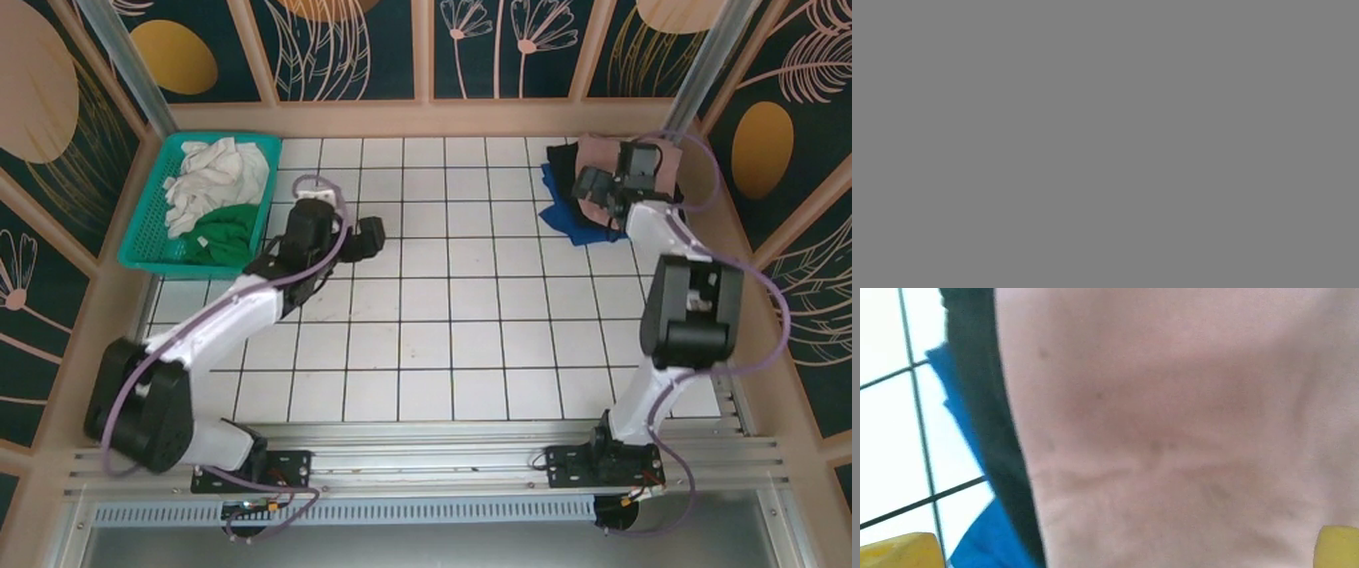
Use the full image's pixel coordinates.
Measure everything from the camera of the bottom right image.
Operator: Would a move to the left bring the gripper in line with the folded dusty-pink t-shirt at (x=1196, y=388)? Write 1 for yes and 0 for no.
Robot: 0
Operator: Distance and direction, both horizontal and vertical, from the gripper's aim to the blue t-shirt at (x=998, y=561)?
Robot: 7 cm left / 10 cm down
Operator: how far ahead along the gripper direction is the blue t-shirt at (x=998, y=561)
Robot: 9 cm
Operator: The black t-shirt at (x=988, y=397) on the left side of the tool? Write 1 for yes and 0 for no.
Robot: 1
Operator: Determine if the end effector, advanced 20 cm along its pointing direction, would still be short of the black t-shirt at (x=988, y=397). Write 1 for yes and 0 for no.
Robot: 0
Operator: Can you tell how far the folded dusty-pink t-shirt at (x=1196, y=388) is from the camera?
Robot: 17 cm
